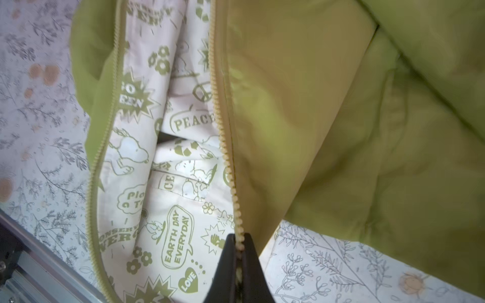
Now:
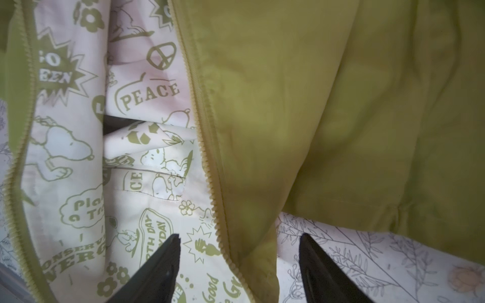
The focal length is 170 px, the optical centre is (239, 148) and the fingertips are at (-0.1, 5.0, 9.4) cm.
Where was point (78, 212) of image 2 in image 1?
[129, 201]
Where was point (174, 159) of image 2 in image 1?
[201, 169]
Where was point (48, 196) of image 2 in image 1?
[113, 185]
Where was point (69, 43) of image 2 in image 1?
[143, 79]
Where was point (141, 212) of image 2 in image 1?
[170, 207]
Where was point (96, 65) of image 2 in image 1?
[161, 97]
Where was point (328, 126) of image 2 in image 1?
[319, 159]
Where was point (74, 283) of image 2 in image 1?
[113, 257]
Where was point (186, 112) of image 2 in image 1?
[219, 137]
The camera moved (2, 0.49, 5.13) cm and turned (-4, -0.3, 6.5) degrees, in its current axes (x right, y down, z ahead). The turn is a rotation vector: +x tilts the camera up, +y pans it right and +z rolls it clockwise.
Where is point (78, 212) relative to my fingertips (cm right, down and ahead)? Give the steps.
In image 1: (129, 201)
Lens distortion: small
Corrected for the turn = (129, 201) rotated by (4, 0.3, -6.5) degrees = (138, 200)
Disparity in x = 138 − 78 = 60 px
Pixels from centre = 138 − 239 = -101 px
Depth = (focal length × move right − pixels from centre × move ahead) ÷ disparity = (170 × 2 − (-101) × 5.13) ÷ 60 = (340 − (-518.13)) ÷ 60 = 858.13 ÷ 60 = 14.3 cm
Right of the camera ≈ -13.5 cm
Down from the camera ≈ 5.1 cm
Offset = (right, down, depth) − fingertips = (-13.5, 5.1, 14.3) − (-0.1, 5.0, 9.4) = (-13.4, 0.1, 4.9) cm
Between the fingers? no
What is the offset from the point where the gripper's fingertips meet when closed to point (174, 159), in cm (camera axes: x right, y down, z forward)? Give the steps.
In image 1: (201, 169)
Lens distortion: small
Corrected for the turn = (201, 169) rotated by (4, 0.3, -6.5) degrees = (204, 161)
Disparity in x = 204 − 174 = 30 px
Pixels from centre = 204 − 239 = -35 px
Depth = (focal length × move right − pixels from centre × move ahead) ÷ disparity = (170 × 2 − (-35) × 5.13) ÷ 30 = (340 − (-179.55)) ÷ 30 = 519.55 ÷ 30 = 17.3 cm
Right of the camera = (x − centre x) × depth ÷ focal length = (174 − 239) × 17.3 ÷ 170 = -6.6 cm
Down from the camera = (y − centre y) × depth ÷ focal length = (159 − 148) × 17.3 ÷ 170 = 1.1 cm
Offset = (right, down, depth) − fingertips = (-6.6, 1.1, 17.3) − (-0.1, 5.0, 9.4) = (-6.5, -3.9, 7.9) cm
Between the fingers? no
